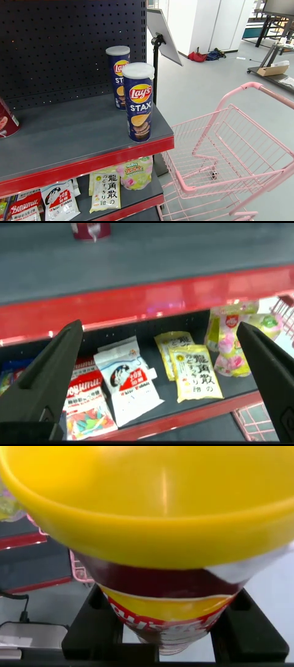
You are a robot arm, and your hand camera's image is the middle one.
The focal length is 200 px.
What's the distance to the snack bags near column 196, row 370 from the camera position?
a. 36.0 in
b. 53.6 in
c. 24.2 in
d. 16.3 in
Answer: c.
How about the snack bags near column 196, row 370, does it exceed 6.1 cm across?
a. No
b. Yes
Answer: b.
